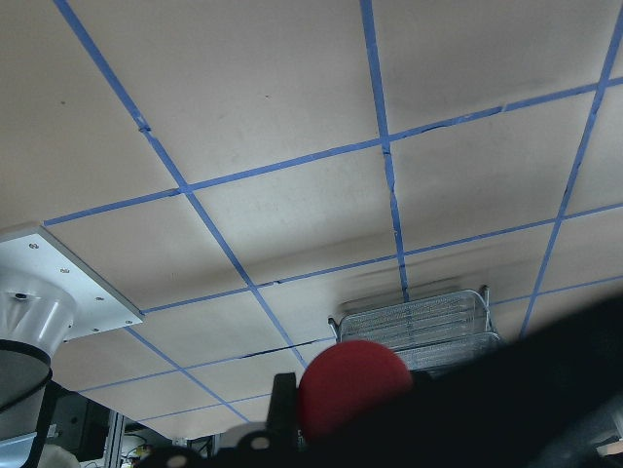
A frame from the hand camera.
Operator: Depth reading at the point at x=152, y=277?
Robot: 0.664 m
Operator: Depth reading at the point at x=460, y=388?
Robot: 0.109 m
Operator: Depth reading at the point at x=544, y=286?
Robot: 0.826 m
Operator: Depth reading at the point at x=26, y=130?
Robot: 0.446 m
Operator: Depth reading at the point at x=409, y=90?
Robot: 0.460 m
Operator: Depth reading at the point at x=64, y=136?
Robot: 0.456 m
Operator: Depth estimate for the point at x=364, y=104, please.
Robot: 0.468 m
